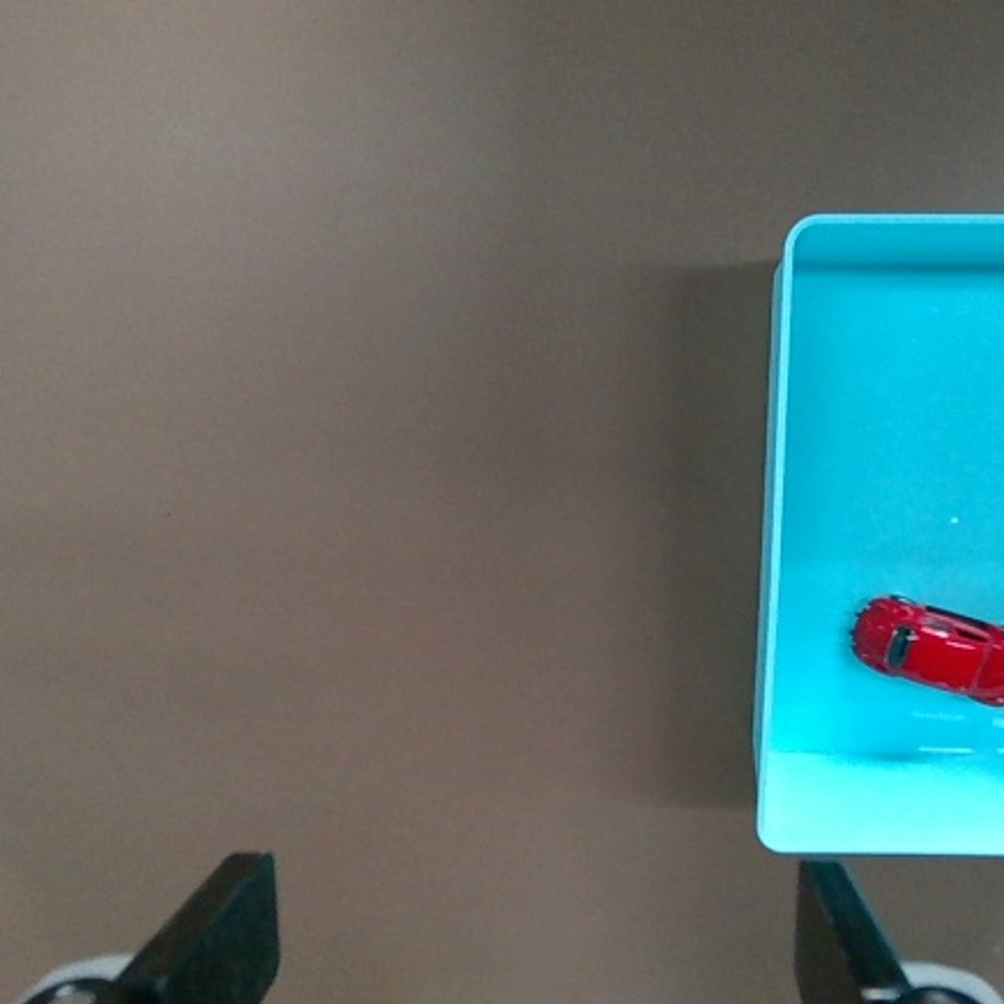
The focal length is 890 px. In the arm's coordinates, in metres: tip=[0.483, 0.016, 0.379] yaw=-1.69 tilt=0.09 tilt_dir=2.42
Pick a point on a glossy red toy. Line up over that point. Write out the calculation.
Glossy red toy: at (906, 639)
Spot straight below the gripper: (612, 534)
Offset right in the image ≈ 0.168 m
Offset up in the image ≈ -0.055 m
Image right, in the arm's axes = (cos(yaw), sin(yaw)) = (cos(-1.69), sin(-1.69)) = (-0.119, -0.993)
Image up, in the arm's axes = (-sin(yaw), cos(yaw)) = (0.993, -0.119)
Move = offset right × image right + offset up × image up = 0.168 × (-0.119, -0.993) + (-0.055) × (0.993, -0.119) = (-0.075, -0.160) m
New position = tip + move = (0.483, 0.016) + (-0.075, -0.160) = (0.408, -0.144) m
Length of the move = √((-0.075)² + (-0.160)²) = 0.177 m
Lined up already (within 0.02 m)? 0.177 ≥ 0.02, so no
